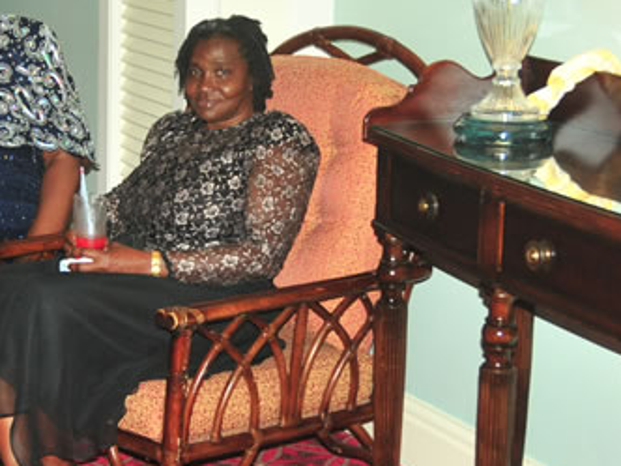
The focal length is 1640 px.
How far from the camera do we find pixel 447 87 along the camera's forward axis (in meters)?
3.38

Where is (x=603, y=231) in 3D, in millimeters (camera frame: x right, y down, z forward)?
(449, -3, 2556)

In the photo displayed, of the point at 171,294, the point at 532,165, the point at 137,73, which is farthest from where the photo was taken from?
the point at 137,73

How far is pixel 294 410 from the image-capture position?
137 inches

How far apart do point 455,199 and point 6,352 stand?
3.29 feet

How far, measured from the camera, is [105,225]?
3520 mm

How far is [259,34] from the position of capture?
369 centimetres

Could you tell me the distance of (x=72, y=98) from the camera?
13.4 feet

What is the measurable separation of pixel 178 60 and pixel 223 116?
0.18 m

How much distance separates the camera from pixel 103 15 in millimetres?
4921

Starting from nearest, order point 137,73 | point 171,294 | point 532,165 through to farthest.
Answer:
point 532,165 → point 171,294 → point 137,73

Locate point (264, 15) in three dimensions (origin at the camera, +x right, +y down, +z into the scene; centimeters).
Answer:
(-12, -57, 427)

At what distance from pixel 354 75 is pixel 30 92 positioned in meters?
0.82

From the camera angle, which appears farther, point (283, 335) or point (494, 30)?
point (283, 335)

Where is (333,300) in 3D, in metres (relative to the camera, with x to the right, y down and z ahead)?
(0.05, 0.15, 3.60)

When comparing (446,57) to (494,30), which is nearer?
(494,30)

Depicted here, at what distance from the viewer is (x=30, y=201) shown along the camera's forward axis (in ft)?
13.2

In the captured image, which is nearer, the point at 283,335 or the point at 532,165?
the point at 532,165

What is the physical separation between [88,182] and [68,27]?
0.53 m

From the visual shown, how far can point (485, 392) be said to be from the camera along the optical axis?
3018 millimetres

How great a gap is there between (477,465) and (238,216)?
836 millimetres

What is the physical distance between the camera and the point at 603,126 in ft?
10.4

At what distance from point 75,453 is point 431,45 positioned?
51.0 inches
